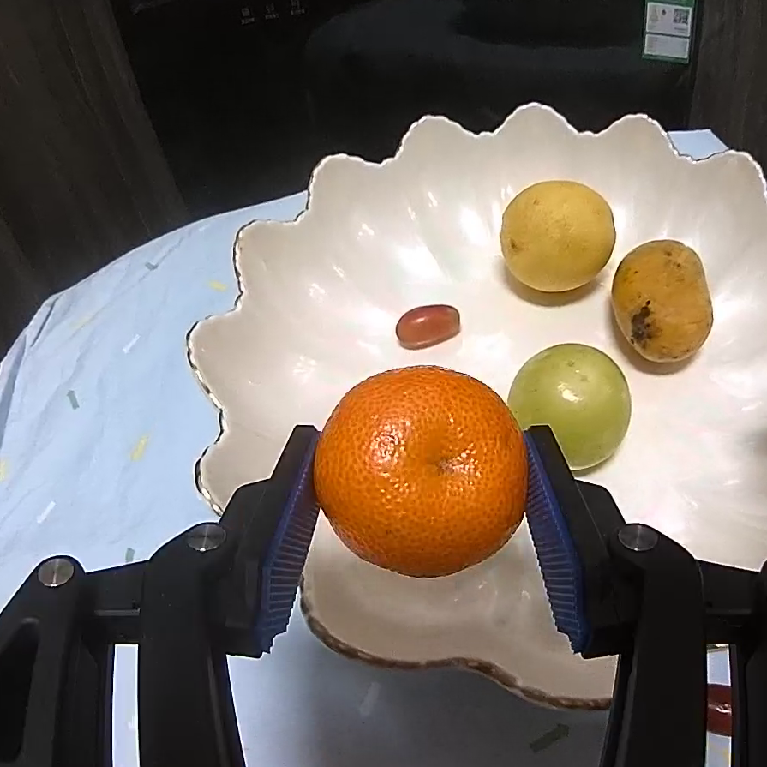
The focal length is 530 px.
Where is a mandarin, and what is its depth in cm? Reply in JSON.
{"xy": [419, 465], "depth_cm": 9.6}
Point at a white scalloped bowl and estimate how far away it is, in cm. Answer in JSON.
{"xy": [748, 454], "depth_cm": 18.2}
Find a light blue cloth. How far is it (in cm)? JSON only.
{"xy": [95, 431], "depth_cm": 23.5}
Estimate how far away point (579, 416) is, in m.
0.176
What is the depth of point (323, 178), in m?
0.258
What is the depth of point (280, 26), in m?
0.442
